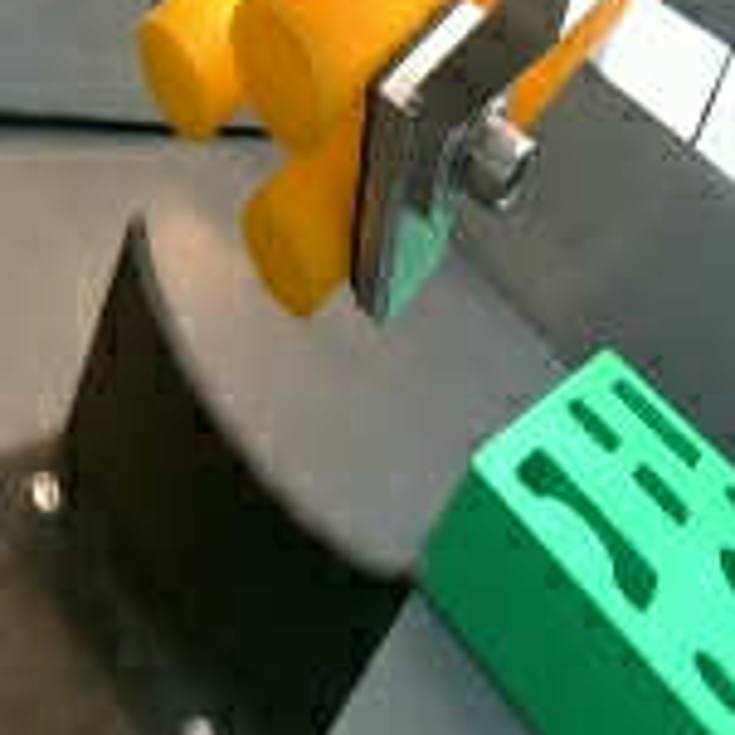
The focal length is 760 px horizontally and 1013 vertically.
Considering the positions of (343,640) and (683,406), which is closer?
(343,640)

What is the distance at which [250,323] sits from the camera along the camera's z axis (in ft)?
1.28

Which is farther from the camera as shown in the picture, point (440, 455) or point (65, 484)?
point (440, 455)

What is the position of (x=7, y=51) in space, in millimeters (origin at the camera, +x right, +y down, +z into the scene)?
(-190, -126, 375)

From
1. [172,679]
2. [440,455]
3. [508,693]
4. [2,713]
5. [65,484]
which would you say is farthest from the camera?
[440,455]

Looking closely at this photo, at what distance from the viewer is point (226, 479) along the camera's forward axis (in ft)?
0.73

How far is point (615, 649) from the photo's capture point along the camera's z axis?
29.3cm

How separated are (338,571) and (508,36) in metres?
0.13

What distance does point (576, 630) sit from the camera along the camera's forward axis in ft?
0.98

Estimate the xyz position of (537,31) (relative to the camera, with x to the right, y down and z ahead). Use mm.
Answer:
(22, -32, 99)

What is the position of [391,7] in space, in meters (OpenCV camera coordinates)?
(0.003, -0.039, 0.111)

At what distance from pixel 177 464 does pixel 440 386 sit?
0.25 meters

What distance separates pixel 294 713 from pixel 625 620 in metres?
0.14

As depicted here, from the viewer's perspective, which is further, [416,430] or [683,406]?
[683,406]

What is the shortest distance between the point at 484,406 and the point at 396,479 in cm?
12.1

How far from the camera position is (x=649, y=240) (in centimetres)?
57.5

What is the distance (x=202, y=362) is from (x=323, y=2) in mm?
251

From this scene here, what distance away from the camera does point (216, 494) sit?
227 mm

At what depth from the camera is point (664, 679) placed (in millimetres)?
287

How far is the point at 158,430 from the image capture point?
0.23 meters

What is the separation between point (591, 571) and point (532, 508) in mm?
27

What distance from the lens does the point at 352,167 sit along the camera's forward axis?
12.2 centimetres

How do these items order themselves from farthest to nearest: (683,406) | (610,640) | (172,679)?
(683,406) → (610,640) → (172,679)
